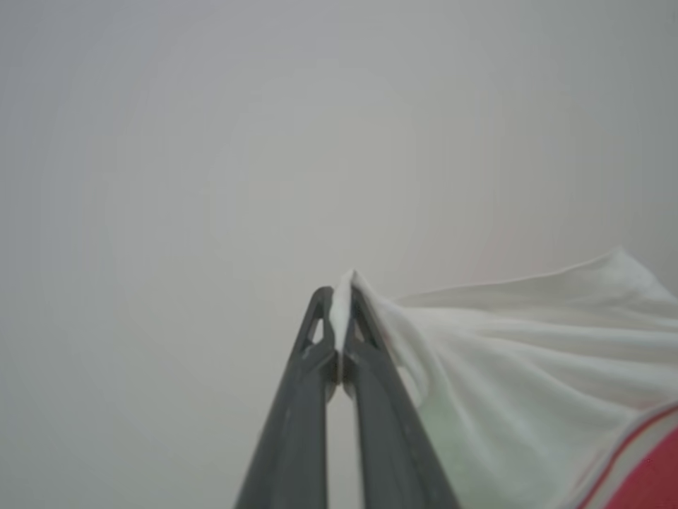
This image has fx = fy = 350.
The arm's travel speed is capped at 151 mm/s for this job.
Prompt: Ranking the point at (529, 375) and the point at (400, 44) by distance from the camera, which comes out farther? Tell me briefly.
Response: The farther one is the point at (400, 44).

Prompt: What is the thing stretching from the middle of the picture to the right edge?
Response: It is a piece of soft white fabric with a red part at the lower right.

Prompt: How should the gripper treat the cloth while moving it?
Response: Keep a firm hold on the pinched edge and move slowly so the cloth doesn't slip or get pulled too hard.

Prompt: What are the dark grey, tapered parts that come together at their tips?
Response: The gripper's fingers

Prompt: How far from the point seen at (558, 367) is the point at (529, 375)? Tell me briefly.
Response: Close to 1.0 in.

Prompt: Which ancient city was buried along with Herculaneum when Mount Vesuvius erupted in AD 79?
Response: Pompeii was buried along with Herculaneum in that eruption.

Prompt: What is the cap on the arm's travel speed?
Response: The arm's travel speed is capped at 151 mm/s.

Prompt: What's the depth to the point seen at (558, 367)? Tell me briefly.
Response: Its depth is about 9.2 in.

